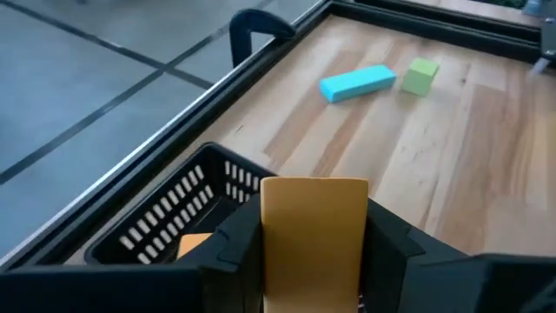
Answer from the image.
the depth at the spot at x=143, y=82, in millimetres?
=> 1839 mm
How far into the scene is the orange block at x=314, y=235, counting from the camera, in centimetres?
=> 8.1 cm
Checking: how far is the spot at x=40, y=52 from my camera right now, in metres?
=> 2.089 m
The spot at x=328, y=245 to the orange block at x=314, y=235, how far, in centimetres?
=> 0.5 cm
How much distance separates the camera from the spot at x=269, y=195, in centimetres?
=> 8.1 cm
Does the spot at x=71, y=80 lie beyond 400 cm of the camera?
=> No
